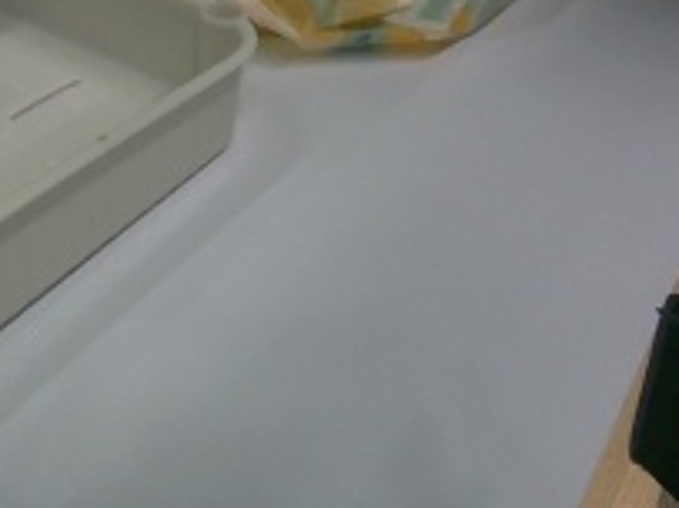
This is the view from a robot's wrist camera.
Report the depth value at the spot at pixel (235,436). Give it in inches. Answer in JSON.
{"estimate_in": 6.9}

The spot at pixel (5,302) and the spot at pixel (11,178): which one is nearer to the camera? Answer in JSON.
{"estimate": "spot at pixel (5,302)"}

For my depth test, please say which of the spot at pixel (85,299) and the spot at pixel (312,192) is the farther object. Answer in JSON.
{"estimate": "spot at pixel (312,192)"}

What's the straight distance from the spot at pixel (5,302) over to the spot at pixel (275,172), in inches? Answer in JSON.
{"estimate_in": 4.2}

what depth is the spot at pixel (275,172) at
Give it in inches. Answer in JSON.
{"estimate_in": 9.9}

Please compute the straight-line distance between the spot at pixel (235,436) and the spot at pixel (312,192). Give it in inches. Answer in JSON.
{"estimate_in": 3.9}

What's the camera depth reading for the spot at pixel (168,309), in inches? Answer in JSON.
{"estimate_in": 7.9}

